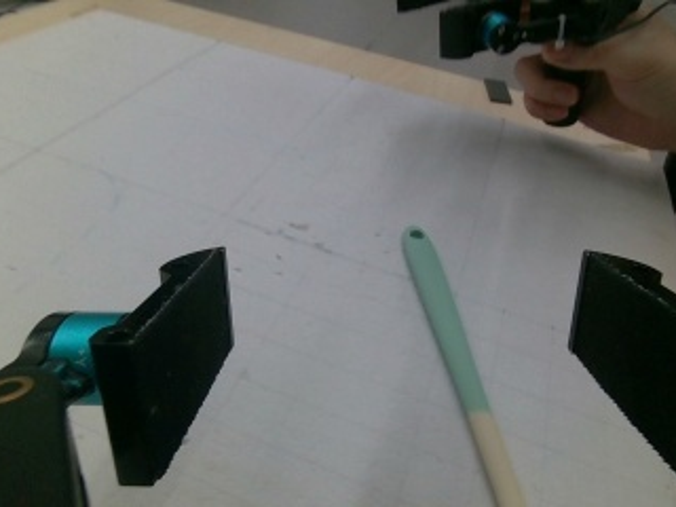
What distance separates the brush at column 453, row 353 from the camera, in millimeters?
183
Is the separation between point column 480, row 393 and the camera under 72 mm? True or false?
False
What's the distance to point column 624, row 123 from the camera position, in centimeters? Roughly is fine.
28
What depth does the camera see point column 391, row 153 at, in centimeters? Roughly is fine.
30
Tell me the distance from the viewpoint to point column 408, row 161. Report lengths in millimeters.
297
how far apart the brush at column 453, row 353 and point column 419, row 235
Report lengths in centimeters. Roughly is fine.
7
